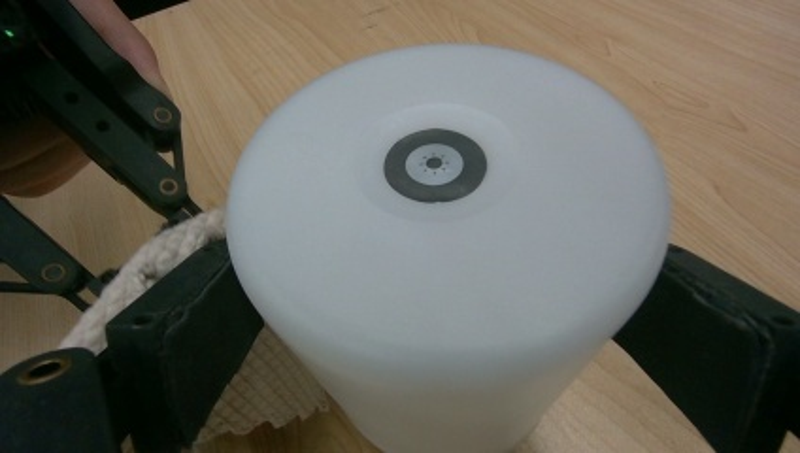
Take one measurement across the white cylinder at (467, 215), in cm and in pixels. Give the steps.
True span ~ 7.2 cm
Endpoints: (301, 360), (608, 94)
Span in the image = sqrt((608 - 301)**2 + (360 - 94)**2) = 406 px
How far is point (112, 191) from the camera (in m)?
0.259
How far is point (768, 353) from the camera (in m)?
0.059
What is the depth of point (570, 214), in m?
0.064
